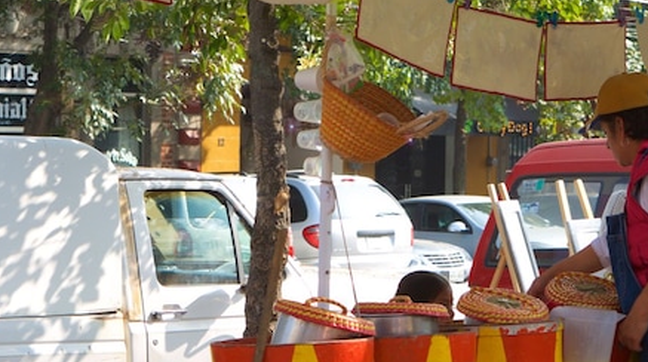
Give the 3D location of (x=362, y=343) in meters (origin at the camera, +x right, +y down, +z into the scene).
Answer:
(0.11, 0.47, 4.58)

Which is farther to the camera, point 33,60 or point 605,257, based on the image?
point 33,60

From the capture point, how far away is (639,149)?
5.37m

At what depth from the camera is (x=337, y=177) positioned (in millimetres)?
14076

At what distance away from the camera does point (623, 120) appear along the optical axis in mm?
5364

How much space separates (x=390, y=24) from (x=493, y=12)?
2.82 ft

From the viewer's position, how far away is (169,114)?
1102 inches

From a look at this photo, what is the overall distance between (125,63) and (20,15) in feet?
8.03

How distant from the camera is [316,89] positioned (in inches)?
220

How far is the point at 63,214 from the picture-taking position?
794cm

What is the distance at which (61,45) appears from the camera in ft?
78.6

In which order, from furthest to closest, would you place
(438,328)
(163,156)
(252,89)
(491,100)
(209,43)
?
1. (163,156)
2. (491,100)
3. (209,43)
4. (252,89)
5. (438,328)

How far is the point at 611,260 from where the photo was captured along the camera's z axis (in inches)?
213

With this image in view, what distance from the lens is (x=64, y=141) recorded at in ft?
26.3

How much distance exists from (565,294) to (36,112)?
1967 cm

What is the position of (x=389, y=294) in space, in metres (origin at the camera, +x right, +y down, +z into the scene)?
(0.43, 0.75, 10.52)

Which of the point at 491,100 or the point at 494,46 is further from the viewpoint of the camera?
the point at 491,100

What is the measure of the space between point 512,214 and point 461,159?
25.2m

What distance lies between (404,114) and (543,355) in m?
0.96

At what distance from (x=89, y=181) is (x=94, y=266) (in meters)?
0.43

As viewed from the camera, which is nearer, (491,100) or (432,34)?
(432,34)

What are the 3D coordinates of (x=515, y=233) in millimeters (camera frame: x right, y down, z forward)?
(1043, 287, 8665)

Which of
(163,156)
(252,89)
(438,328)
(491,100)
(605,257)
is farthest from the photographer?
(163,156)
